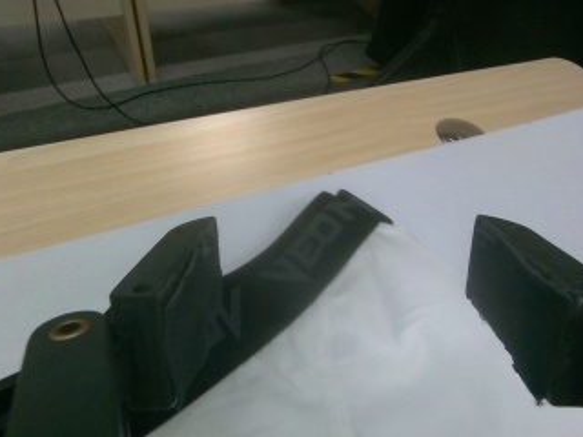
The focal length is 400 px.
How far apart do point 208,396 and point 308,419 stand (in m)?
0.043

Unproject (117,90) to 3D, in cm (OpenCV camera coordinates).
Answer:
(-56.6, -41.9, 129.8)

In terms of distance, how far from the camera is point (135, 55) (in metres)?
1.252

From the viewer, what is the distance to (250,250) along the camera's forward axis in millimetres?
213

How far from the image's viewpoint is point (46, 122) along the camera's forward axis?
1.165m

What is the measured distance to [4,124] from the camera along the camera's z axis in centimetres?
114.1

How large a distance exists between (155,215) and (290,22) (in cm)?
171.6

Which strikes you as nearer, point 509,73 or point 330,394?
point 330,394

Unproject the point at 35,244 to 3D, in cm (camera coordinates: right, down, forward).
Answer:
(-14.3, 1.5, 22.4)

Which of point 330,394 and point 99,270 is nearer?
point 330,394

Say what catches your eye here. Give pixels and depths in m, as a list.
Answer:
- white cloth (376, 355): 0.185 m
- black waistband (303, 261): 0.198 m

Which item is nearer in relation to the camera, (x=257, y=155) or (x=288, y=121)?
(x=257, y=155)

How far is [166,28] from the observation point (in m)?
1.553

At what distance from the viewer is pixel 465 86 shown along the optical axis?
0.390 metres

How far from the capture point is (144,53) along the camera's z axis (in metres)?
1.263

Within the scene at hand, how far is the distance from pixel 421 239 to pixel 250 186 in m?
0.118

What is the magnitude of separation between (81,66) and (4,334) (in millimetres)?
1421

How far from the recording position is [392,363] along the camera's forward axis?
18.4 centimetres
